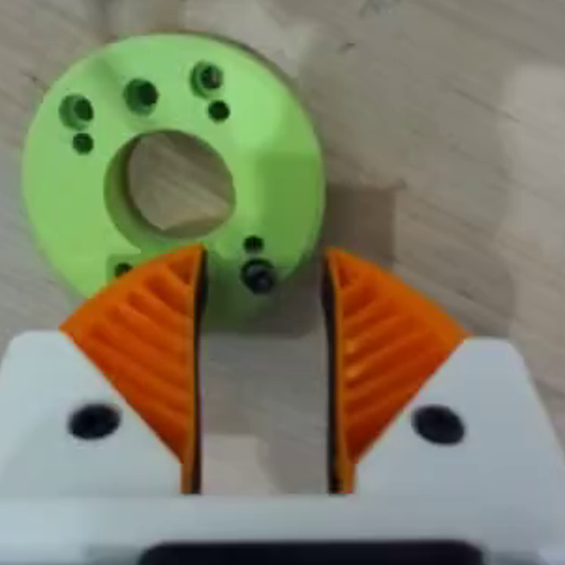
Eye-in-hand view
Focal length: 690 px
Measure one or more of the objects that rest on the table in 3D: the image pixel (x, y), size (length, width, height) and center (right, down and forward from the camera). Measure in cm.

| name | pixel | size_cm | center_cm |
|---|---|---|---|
| green plastic ring | [83, 220] | [8.8, 8.0, 2.1] | [-3.2, -3.3, 20.5] |

